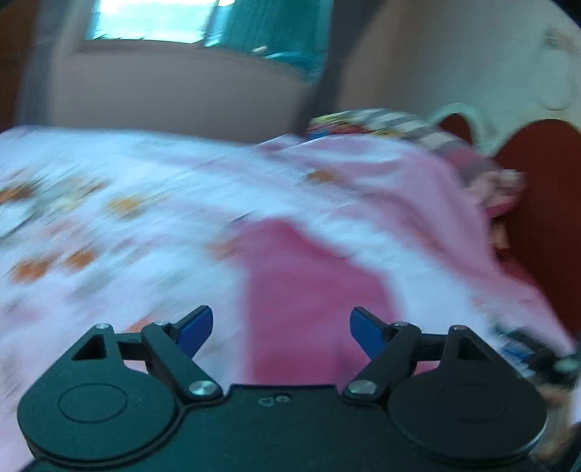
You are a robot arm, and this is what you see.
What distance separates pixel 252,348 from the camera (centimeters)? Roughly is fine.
Roughly 22cm
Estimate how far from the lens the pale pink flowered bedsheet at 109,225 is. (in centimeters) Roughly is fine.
Roughly 33cm
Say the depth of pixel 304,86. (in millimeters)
Roughly 1530mm
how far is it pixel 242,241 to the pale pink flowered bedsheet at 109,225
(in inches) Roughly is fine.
Roughly 8in
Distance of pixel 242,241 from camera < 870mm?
Yep
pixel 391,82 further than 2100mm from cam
Nope
